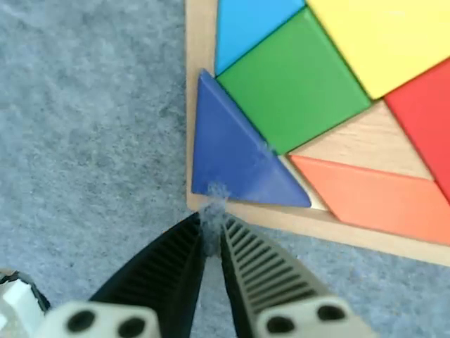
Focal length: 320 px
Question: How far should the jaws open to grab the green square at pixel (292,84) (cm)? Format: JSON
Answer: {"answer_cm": 3.4}

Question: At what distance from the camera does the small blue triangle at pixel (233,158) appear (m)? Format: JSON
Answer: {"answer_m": 0.116}

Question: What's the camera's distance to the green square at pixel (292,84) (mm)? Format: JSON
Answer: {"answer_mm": 100}

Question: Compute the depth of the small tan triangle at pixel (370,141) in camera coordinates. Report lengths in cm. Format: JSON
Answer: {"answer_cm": 10.5}

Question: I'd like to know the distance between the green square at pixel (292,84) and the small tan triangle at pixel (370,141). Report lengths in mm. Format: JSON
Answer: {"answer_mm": 32}

